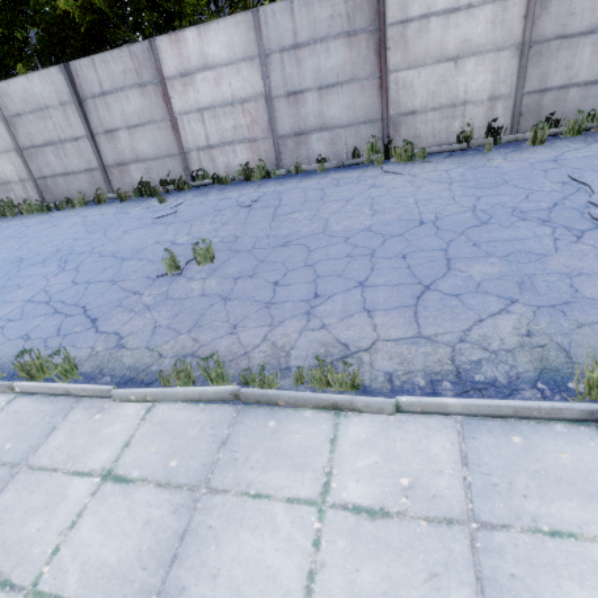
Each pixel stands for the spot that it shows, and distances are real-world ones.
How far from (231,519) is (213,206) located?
28.6 ft

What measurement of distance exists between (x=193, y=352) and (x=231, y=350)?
19.8 inches

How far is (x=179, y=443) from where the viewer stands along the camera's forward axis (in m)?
3.75

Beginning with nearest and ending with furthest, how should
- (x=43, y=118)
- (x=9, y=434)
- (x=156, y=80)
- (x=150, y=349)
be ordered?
(x=9, y=434), (x=150, y=349), (x=156, y=80), (x=43, y=118)

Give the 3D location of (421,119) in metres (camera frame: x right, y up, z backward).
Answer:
(2.93, 4.31, -11.20)

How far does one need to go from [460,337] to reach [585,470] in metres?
1.74

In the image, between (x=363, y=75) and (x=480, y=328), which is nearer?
(x=480, y=328)

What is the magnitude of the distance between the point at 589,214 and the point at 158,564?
7.09 meters

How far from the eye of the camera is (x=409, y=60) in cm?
1058

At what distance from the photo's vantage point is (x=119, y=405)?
4351 millimetres

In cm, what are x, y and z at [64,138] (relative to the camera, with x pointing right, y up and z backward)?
(-743, 501, -1316)

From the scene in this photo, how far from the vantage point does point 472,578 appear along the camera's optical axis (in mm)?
2487

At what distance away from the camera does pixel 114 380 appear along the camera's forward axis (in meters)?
4.77

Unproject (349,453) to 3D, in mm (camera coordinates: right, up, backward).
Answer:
(408, -1291, -3422)

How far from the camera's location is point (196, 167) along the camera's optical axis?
42.3 ft

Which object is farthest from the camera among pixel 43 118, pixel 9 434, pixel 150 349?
pixel 43 118

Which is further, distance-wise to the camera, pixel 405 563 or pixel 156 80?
pixel 156 80

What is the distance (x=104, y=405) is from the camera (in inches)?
173

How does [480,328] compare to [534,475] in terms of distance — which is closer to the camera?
[534,475]

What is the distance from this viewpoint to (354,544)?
108 inches

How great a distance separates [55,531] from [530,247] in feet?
21.1

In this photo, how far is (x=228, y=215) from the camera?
9.71m

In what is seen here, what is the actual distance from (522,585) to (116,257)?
8.39 meters
